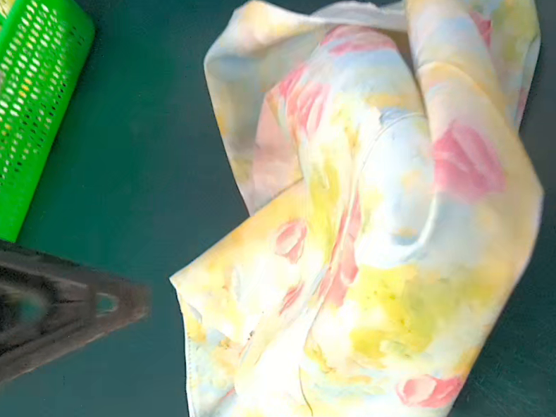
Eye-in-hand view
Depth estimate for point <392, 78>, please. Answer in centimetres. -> Point <392, 78> sits about 22.1 cm away.
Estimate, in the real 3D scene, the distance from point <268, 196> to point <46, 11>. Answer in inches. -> About 14.9 in apart.
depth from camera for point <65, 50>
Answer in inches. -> I'd estimate 24.1 in.
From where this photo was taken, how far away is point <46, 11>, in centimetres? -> The depth is 58.9 cm.
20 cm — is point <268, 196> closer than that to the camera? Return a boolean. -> False
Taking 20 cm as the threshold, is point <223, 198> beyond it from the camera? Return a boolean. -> True
